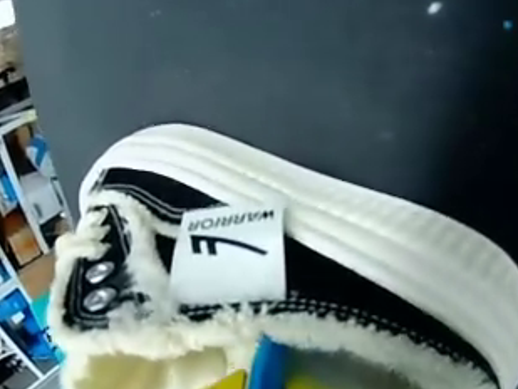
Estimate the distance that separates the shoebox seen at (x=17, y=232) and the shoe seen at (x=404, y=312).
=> The segment joining the shoebox seen at (x=17, y=232) and the shoe seen at (x=404, y=312) has a length of 2923 mm.
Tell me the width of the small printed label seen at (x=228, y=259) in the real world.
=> A gripper closing on the small printed label seen at (x=228, y=259) needs an opening of about 36 mm.
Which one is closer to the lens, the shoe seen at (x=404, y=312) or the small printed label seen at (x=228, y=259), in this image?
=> Comparing the shoe seen at (x=404, y=312) and the small printed label seen at (x=228, y=259), the smaller distance from the camera belongs to the shoe.
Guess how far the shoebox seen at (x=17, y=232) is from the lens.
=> Relative to the camera, the shoebox seen at (x=17, y=232) sits at a depth of 2289 mm.
